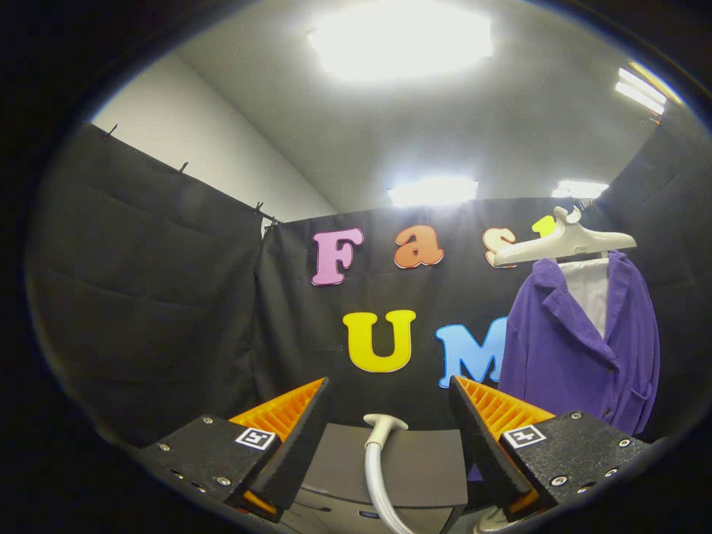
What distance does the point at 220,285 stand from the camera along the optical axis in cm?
103.2

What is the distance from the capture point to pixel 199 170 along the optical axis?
45.73 inches

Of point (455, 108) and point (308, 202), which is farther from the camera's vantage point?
point (308, 202)

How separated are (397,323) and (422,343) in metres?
0.150

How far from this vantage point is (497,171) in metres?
2.117

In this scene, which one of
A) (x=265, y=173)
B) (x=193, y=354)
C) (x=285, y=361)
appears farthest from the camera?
(x=265, y=173)

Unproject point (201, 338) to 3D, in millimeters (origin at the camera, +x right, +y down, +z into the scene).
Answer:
(-699, 344, 875)

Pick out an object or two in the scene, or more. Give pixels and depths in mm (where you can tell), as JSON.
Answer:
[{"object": "purple jacket", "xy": [581, 348], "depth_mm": 298}, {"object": "white steamer hose", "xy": [374, 467]}, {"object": "pale hanger", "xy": [565, 243]}]

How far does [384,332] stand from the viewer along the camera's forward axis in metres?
1.031

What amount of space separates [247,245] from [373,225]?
0.688 metres

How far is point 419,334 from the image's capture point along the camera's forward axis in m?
0.967

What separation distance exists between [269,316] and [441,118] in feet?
6.803

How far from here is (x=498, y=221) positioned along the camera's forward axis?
1.006 metres

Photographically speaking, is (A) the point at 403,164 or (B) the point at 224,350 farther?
(A) the point at 403,164

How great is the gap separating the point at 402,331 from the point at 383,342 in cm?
10.1

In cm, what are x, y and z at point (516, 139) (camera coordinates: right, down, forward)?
(141.7, -140.0, 158.9)

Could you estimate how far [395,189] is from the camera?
2.622m

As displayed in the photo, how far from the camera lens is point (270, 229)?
53.43 inches
